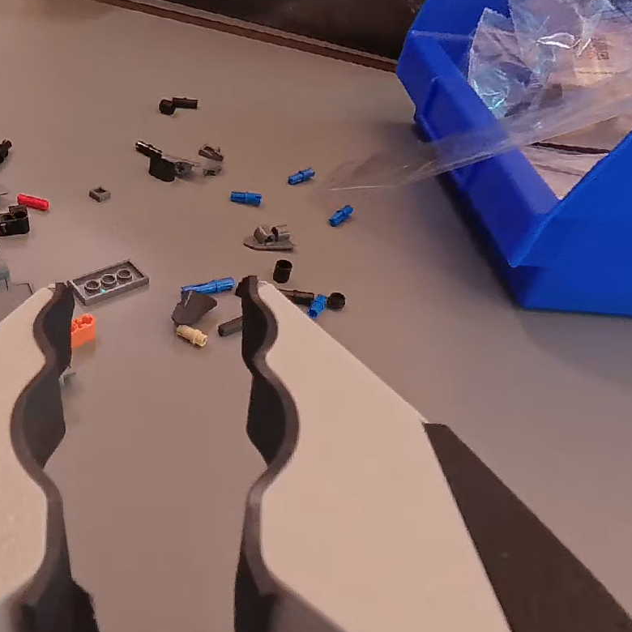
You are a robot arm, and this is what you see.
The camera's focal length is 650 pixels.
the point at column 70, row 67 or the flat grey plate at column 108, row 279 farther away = The point at column 70, row 67.
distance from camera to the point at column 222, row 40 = 0.507 m.
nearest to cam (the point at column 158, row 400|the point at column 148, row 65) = The point at column 158, row 400.
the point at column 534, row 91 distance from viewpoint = 0.398 m.
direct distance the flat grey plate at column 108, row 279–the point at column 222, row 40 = 0.307 m.
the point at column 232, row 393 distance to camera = 0.243 m.
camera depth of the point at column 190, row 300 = 0.266 m.
